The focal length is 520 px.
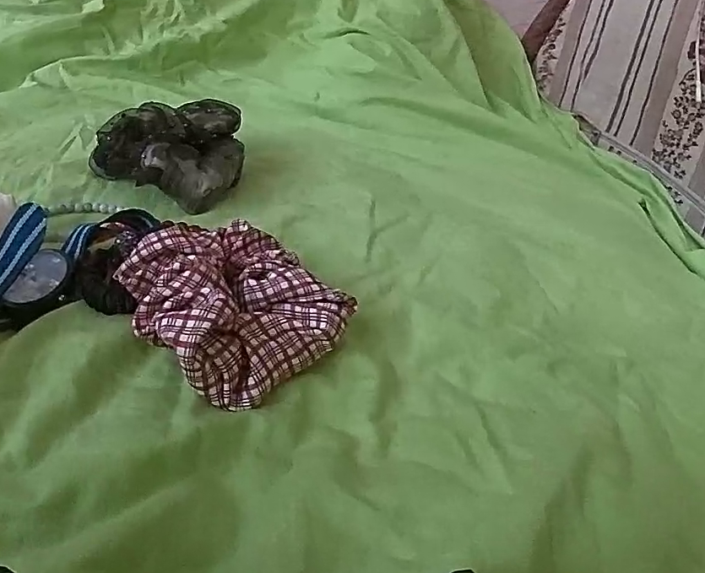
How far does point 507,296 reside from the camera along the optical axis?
0.27m

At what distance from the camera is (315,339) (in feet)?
0.63

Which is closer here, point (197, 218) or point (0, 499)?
point (0, 499)

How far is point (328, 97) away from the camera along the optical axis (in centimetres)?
48.2

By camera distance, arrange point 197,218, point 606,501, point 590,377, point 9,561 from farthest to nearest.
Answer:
point 197,218 → point 590,377 → point 606,501 → point 9,561

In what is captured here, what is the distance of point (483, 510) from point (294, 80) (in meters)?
0.47

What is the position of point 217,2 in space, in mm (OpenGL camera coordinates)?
(-125, 332, -515)

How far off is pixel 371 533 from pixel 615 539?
0.294ft

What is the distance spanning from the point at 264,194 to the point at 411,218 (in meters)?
0.09

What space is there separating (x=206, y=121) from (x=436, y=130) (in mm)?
223

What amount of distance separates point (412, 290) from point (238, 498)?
0.472 ft

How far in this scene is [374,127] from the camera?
45.7cm

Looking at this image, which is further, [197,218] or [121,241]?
[197,218]

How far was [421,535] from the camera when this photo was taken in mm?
140

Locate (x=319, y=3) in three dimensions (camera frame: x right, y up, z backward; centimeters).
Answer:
(-1.7, 33.4, -54.5)

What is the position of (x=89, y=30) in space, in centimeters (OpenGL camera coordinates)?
(-25.4, 29.9, -46.8)

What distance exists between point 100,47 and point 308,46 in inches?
8.68

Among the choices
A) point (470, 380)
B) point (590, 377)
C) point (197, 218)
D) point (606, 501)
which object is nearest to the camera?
point (606, 501)

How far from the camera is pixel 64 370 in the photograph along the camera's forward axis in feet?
0.56

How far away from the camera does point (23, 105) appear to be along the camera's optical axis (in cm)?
42.3

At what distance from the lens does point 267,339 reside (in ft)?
0.60

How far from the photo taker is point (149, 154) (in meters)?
0.28

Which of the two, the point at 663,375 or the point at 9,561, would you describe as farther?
the point at 663,375
